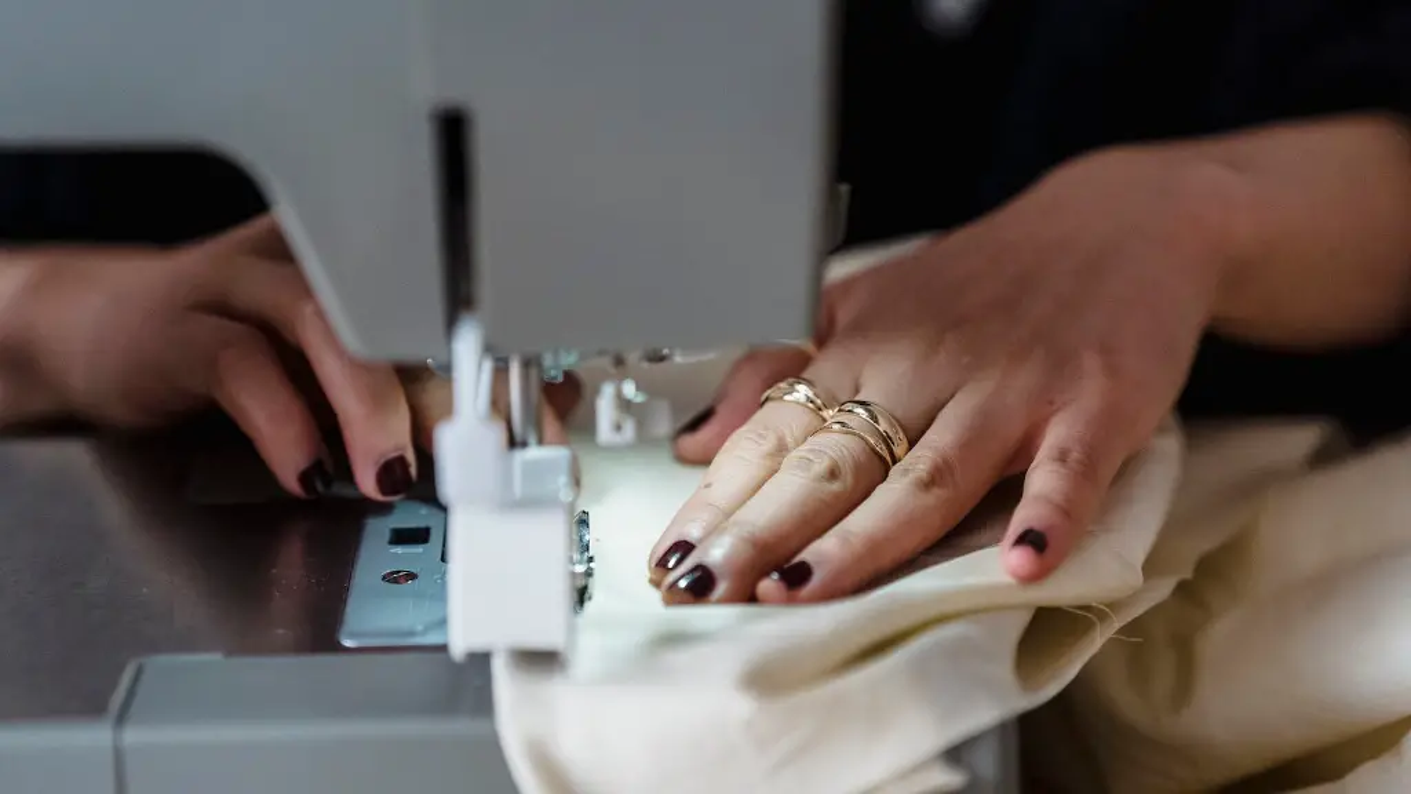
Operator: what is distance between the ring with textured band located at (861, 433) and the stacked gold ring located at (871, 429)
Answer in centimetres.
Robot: About 0.4 cm.
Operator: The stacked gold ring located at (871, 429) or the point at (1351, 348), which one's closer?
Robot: The stacked gold ring located at (871, 429).
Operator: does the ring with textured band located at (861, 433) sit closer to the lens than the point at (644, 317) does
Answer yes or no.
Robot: No.
